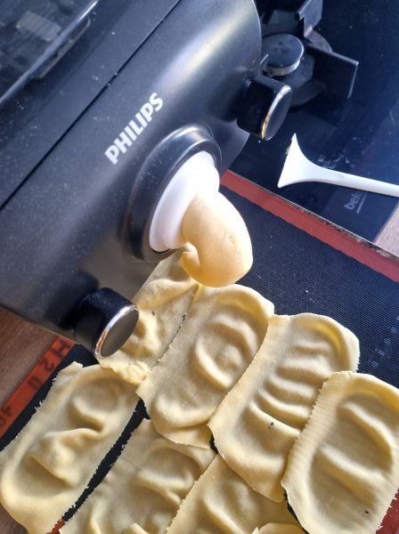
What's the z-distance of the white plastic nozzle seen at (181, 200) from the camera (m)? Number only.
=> 0.505
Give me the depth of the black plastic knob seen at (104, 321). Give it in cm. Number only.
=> 49.1
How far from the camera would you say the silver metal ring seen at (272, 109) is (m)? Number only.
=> 0.531
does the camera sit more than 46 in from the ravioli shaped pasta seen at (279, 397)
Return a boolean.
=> False
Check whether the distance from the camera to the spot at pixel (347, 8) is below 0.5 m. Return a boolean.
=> False
